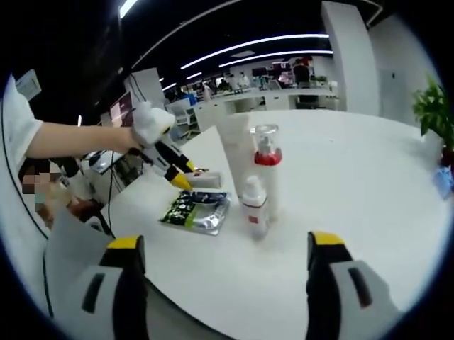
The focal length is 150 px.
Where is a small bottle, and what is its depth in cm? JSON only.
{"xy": [254, 201], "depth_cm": 19.0}
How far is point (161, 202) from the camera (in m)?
0.387
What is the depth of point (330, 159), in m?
0.362
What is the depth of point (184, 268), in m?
0.205
